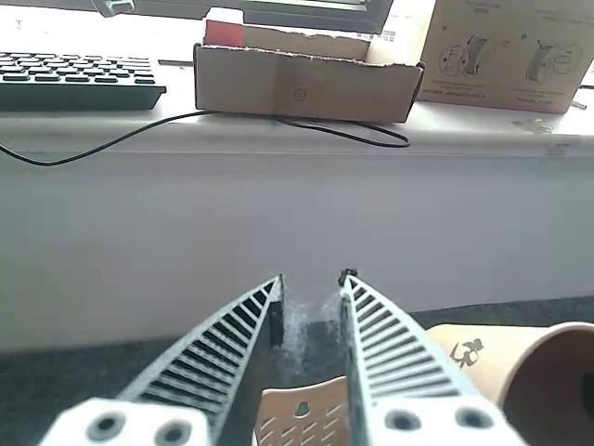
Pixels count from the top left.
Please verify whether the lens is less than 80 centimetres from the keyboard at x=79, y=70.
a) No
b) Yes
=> b
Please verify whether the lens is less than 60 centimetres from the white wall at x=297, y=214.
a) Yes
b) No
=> a
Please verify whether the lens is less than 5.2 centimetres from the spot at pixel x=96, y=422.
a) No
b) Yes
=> a
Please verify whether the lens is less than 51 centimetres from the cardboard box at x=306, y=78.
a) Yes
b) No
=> a
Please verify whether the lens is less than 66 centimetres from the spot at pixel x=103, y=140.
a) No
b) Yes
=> b
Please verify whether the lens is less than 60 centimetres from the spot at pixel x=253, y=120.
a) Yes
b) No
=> a
